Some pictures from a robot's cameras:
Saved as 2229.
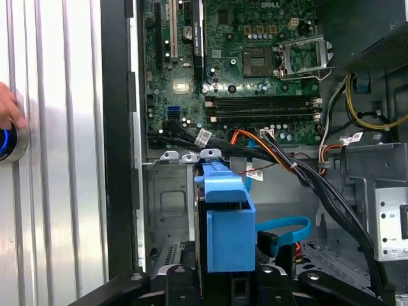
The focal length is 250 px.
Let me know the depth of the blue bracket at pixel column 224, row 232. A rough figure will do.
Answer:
Depth: 11 centimeters.
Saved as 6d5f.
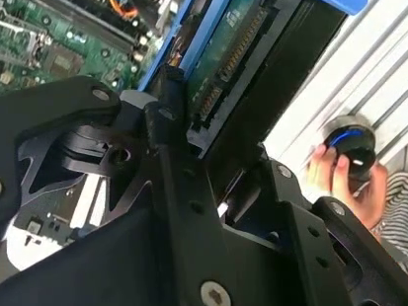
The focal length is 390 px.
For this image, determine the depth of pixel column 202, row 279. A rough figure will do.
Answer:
The depth is 7 centimeters.
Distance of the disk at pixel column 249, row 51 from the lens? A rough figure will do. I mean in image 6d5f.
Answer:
About 11 centimeters.
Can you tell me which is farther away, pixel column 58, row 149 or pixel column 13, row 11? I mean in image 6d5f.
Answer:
Pixel column 13, row 11 lies farther out.
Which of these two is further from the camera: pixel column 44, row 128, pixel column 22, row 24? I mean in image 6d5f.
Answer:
Pixel column 22, row 24, it's more distant.
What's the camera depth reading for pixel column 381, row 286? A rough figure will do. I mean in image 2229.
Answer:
21 centimeters.
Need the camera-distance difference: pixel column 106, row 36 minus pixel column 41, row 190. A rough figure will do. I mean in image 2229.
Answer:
Estimated -17 centimeters.
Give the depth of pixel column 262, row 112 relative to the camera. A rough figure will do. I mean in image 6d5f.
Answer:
12 centimeters, roughly.
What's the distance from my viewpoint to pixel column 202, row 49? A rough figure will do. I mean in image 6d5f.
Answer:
I'd say 15 centimeters.
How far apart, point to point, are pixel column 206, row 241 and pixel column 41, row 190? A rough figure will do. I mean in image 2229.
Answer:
approx 34 centimeters
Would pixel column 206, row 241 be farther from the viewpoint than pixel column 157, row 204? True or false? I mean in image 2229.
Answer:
False
